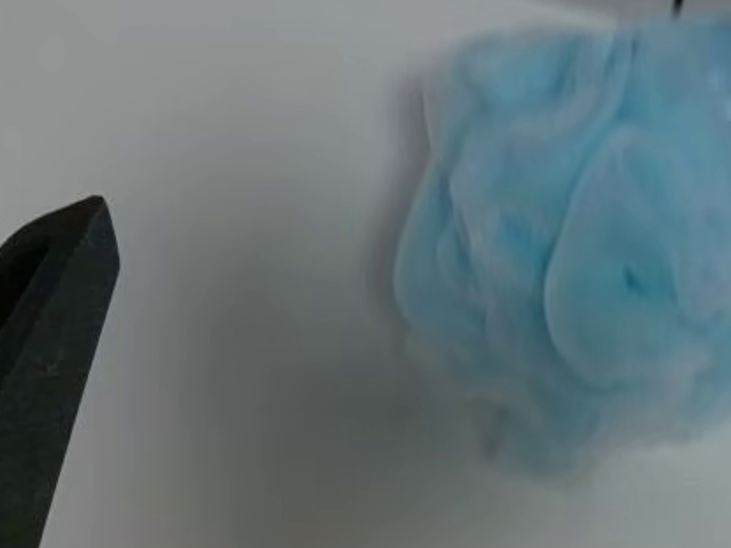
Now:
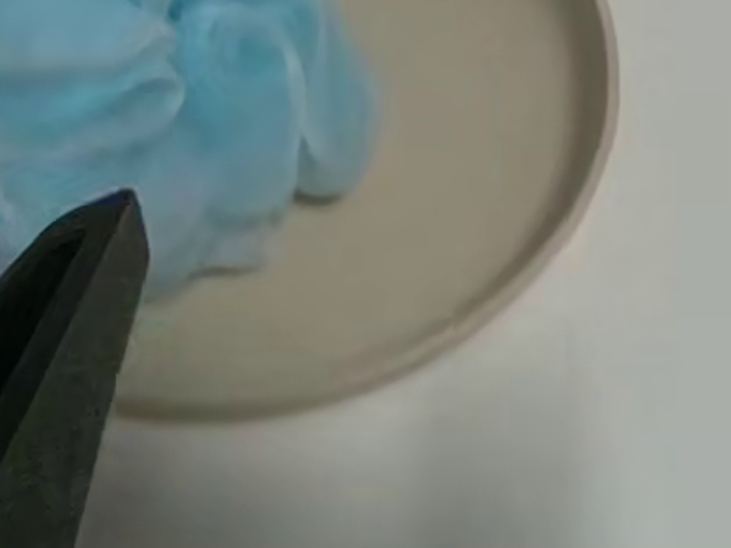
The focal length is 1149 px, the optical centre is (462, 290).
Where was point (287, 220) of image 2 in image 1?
out of view
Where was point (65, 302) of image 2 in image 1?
on the gripper
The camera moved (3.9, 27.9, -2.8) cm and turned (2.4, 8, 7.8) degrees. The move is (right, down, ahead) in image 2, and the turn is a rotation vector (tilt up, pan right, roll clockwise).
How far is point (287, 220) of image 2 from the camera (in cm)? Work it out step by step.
Same point in image 1: out of view, so can't triangulate
Depth by eye: about 32.0 cm
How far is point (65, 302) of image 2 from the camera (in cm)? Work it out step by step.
Same point in image 1: it moves with the camera, so can't triangulate
Depth by eye: about 10.8 cm
